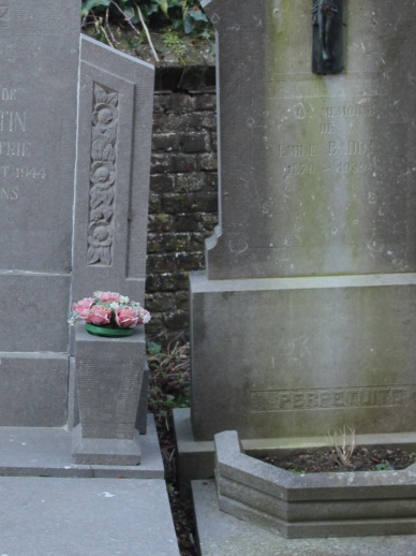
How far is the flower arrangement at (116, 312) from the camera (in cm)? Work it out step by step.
Endpoints: (71, 306), (150, 314)
Real size ~ 36.5 cm
Size in pixels = sqrt((150 - 71)**2 + (314 - 306)**2) = 79 px
Focal length ~ 1020 px
Distance from the camera = focal length * real size / size in pixels = 1020 * 36.5 / 79 = 471.3 cm
